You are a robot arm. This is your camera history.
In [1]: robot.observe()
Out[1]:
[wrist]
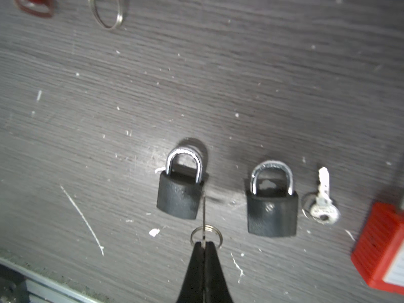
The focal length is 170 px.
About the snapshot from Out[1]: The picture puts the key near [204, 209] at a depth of 5.0 inches.
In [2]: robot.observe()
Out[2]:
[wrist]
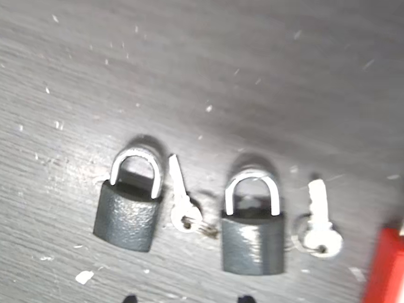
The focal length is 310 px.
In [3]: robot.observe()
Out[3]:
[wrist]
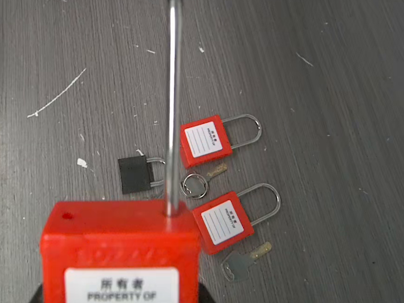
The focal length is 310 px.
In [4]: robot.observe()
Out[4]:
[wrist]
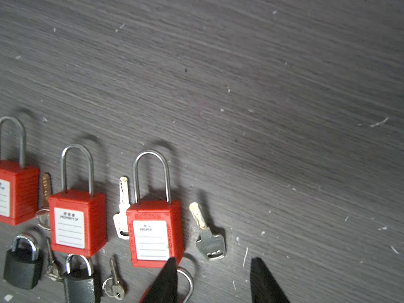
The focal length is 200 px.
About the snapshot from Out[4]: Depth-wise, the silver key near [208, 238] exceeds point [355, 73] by 1.4 inches.
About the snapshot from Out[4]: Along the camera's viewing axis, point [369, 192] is 5.3 inches out.
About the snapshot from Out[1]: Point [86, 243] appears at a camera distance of 7.1 inches.
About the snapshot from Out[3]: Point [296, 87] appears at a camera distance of 14.8 inches.
